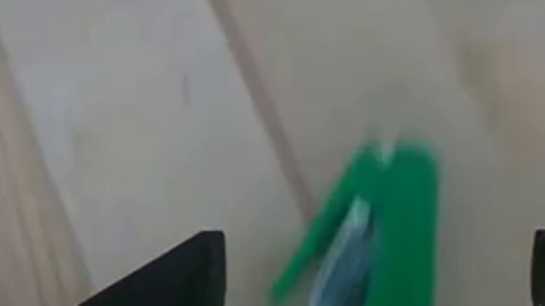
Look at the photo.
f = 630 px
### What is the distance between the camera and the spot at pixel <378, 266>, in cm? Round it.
Approximately 12 cm.

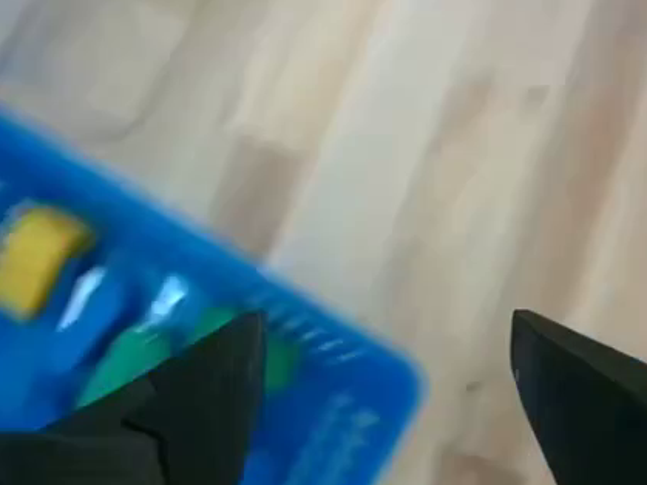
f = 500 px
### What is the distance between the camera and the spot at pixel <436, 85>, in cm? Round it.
Approximately 22 cm.

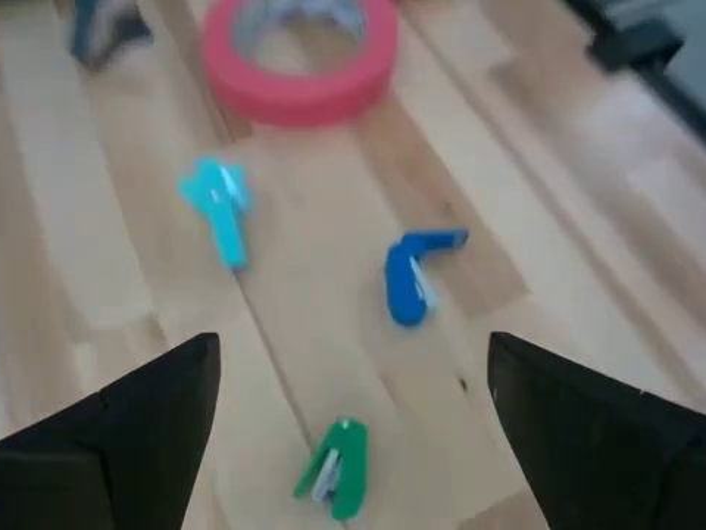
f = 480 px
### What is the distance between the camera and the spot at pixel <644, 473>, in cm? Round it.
Approximately 7 cm.

